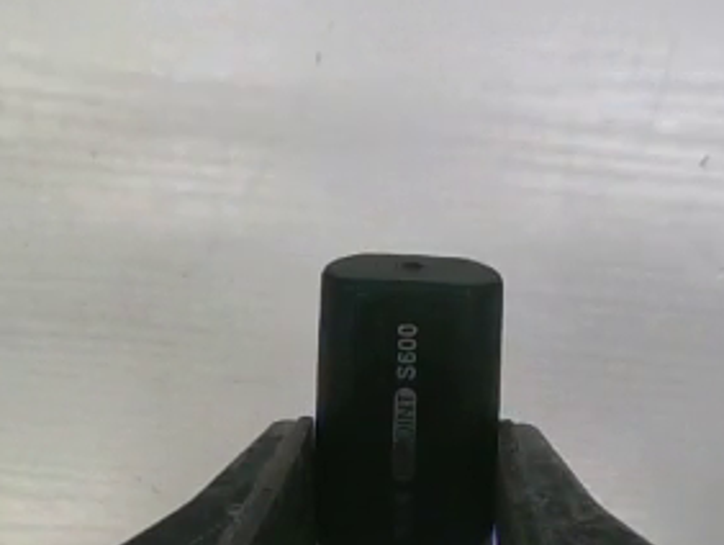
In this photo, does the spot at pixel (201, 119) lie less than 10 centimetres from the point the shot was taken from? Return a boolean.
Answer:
false
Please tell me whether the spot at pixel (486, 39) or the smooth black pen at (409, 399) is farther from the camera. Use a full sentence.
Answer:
Ranking the spot at pixel (486, 39) and the smooth black pen at (409, 399) by depth, the farther comes out as the spot at pixel (486, 39).
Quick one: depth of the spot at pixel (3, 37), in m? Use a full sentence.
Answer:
The spot at pixel (3, 37) sits 0.233 metres from the camera.
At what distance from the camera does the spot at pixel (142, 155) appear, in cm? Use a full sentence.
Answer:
The depth of the spot at pixel (142, 155) is 23.6 centimetres.
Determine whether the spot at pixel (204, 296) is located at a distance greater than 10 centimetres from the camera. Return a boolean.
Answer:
true
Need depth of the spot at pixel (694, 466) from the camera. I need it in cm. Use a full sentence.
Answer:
In this image, the depth of the spot at pixel (694, 466) is roughly 24.5 centimetres.
